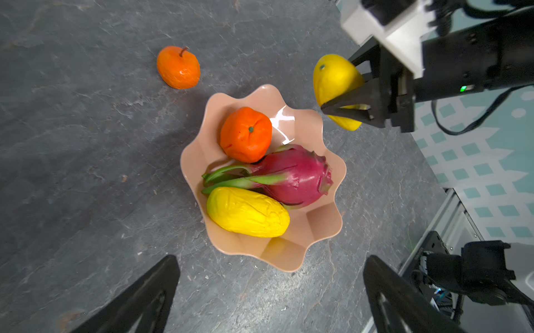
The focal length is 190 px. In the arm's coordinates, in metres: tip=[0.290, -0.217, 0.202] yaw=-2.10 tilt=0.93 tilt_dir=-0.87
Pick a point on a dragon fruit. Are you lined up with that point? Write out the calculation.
Dragon fruit: at (295, 175)
Spot straight below the gripper: (210, 252)
Gap right in the picture ≈ 0.083 m
Gap up in the picture ≈ 0.087 m
Picture right, in the arm's axes = (cos(yaw), sin(yaw)) = (cos(-2.10), sin(-2.10)) = (-0.505, -0.863)
Picture up, in the arm's axes = (-sin(yaw), cos(yaw)) = (0.863, -0.505)
Move = gap right · picture right + gap up · picture up = 0.083 · (-0.505, -0.863) + 0.087 · (0.863, -0.505) = (0.033, -0.116) m
New position = tip + move = (0.290, -0.217) + (0.033, -0.116) = (0.323, -0.333) m
Distance to move = √(0.033² + (-0.116)²) = 0.121 m
Lined up (within 0.02 m)? 0.121 ≥ 0.02, so no
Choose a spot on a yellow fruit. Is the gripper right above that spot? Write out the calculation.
Yellow fruit: at (248, 211)
Spot straight below the gripper: (210, 252)
Gap right in the picture ≈ 0.026 m
Gap up in the picture ≈ 0.042 m
Picture right, in the arm's axes = (cos(yaw), sin(yaw)) = (cos(-2.10), sin(-2.10)) = (-0.505, -0.863)
Picture up, in the arm's axes = (-sin(yaw), cos(yaw)) = (0.863, -0.505)
Move = gap right · picture right + gap up · picture up = 0.026 · (-0.505, -0.863) + 0.042 · (0.863, -0.505) = (0.023, -0.044) m
New position = tip + move = (0.290, -0.217) + (0.023, -0.044) = (0.313, -0.261) m
Distance to move = √(0.023² + (-0.044)²) = 0.050 m
Lined up (within 0.02 m)? 0.050 ≥ 0.02, so no
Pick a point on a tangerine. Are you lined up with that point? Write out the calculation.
Tangerine: at (245, 134)
Spot straight below the gripper: (210, 252)
Gap right in the picture ≈ 0.015 m
Gap up in the picture ≈ 0.131 m
Picture right, in the arm's axes = (cos(yaw), sin(yaw)) = (cos(-2.10), sin(-2.10)) = (-0.505, -0.863)
Picture up, in the arm's axes = (-sin(yaw), cos(yaw)) = (0.863, -0.505)
Move = gap right · picture right + gap up · picture up = 0.015 · (-0.505, -0.863) + 0.131 · (0.863, -0.505) = (0.105, -0.079) m
New position = tip + move = (0.290, -0.217) + (0.105, -0.079) = (0.395, -0.296) m
Distance to move = √(0.105² + (-0.079)²) = 0.131 m
Lined up (within 0.02 m)? 0.131 ≥ 0.02, so no
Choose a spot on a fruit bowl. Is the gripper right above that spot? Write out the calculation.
Fruit bowl: at (315, 230)
Spot straight below the gripper: (210, 252)
Gap right in the picture ≈ 0.142 m
Gap up in the picture ≈ 0.026 m
Picture right, in the arm's axes = (cos(yaw), sin(yaw)) = (cos(-2.10), sin(-2.10)) = (-0.505, -0.863)
Picture up, in the arm's axes = (-sin(yaw), cos(yaw)) = (0.863, -0.505)
Move = gap right · picture right + gap up · picture up = 0.142 · (-0.505, -0.863) + 0.026 · (0.863, -0.505) = (-0.049, -0.136) m
New position = tip + move = (0.290, -0.217) + (-0.049, -0.136) = (0.241, -0.353) m
Distance to move = √((-0.049)² + (-0.136)²) = 0.145 m
Lined up (within 0.02 m)? 0.145 ≥ 0.02, so no
